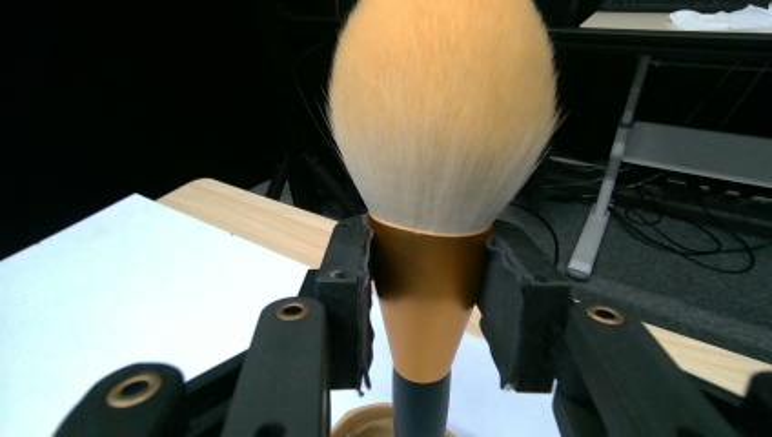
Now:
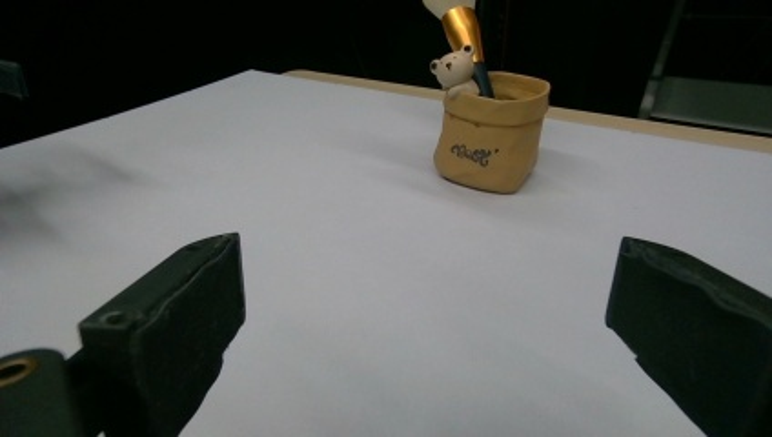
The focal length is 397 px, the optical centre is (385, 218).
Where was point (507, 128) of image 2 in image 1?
out of view
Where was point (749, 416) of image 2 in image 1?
on the gripper
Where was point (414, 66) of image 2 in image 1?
hidden
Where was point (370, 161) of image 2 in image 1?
out of view
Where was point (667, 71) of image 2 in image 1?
[637, 117]
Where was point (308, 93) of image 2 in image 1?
[190, 257]
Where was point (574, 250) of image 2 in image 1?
out of view
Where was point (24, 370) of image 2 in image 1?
on the gripper
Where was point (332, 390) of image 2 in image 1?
out of view
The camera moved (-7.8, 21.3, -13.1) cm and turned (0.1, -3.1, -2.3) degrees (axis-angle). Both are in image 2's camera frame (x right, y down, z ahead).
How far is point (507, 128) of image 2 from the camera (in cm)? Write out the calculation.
Match in image 1: out of view, so can't triangulate
Estimated depth ≈ 28.1 cm
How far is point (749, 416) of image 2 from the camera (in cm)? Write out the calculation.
Match in image 1: it moves with the camera, so can't triangulate
Estimated depth ≈ 6.0 cm
